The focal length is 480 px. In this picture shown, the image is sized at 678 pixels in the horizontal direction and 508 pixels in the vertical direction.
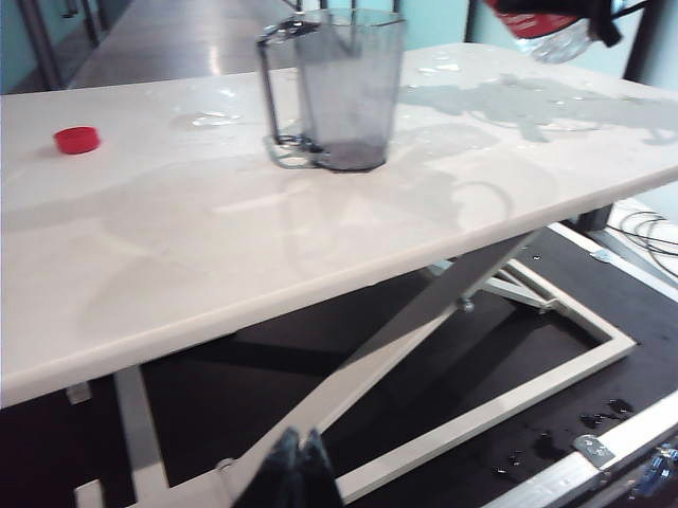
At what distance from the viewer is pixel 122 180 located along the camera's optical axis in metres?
0.349

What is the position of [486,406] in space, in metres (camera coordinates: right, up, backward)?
(0.165, -0.181, -0.575)

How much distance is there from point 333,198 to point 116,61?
13.157 ft

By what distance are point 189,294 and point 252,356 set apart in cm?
42.0

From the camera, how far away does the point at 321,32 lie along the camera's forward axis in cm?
30.6

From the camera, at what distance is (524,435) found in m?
0.557

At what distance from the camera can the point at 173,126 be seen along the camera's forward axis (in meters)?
0.444

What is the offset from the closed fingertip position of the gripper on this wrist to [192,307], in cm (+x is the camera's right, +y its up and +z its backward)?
(-6.7, 1.3, -13.9)

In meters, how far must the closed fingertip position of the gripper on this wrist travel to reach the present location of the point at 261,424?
0.495

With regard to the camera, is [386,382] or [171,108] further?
[386,382]

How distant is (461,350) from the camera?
660 mm

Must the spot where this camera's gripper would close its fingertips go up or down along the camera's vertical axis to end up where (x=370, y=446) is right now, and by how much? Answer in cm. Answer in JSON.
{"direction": "down", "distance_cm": 17.4}

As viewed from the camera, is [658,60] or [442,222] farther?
[658,60]

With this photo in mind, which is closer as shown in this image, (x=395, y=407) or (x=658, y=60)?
(x=395, y=407)

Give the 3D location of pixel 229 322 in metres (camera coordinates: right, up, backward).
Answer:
(-0.058, -0.033, -0.235)

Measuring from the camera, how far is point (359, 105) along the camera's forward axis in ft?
1.098

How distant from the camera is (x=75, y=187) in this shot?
0.339 meters

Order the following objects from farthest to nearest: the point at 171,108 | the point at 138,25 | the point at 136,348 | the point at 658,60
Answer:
the point at 138,25 > the point at 658,60 > the point at 171,108 > the point at 136,348

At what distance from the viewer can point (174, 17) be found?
513.6 cm

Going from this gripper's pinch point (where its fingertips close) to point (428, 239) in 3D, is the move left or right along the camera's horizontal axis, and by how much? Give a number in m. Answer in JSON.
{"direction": "right", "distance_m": 0.058}

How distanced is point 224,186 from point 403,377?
1.248ft

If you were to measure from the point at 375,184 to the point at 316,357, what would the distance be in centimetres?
35.3

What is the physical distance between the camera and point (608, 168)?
14.81 inches

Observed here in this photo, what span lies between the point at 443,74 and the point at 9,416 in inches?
26.34

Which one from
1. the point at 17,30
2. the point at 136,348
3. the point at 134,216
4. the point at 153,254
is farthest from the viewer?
the point at 17,30

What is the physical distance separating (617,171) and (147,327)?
13.74 inches

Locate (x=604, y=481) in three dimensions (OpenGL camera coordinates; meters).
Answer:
(0.280, -0.247, -0.527)
